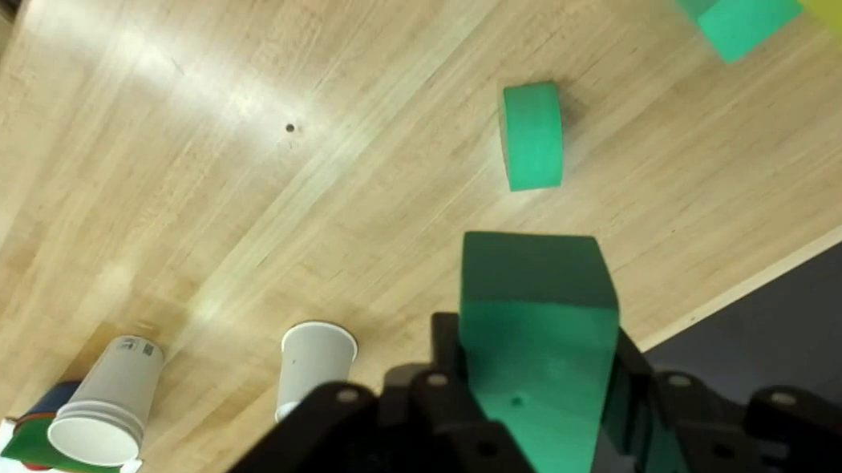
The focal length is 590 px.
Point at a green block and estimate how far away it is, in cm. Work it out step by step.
Position in the image: (537, 319)
Edge pixels: (466, 357), (611, 364)
Size in the image = √((611 - 466)² + (364 - 357)²) = 145 px
Physical size ≈ 3.5 cm
Depth = focal length · physical size / size in the image = 590 · 3.5 / 145 = 14.2 cm
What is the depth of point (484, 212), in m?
0.497
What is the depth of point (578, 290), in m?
0.146
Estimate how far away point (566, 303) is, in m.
0.141
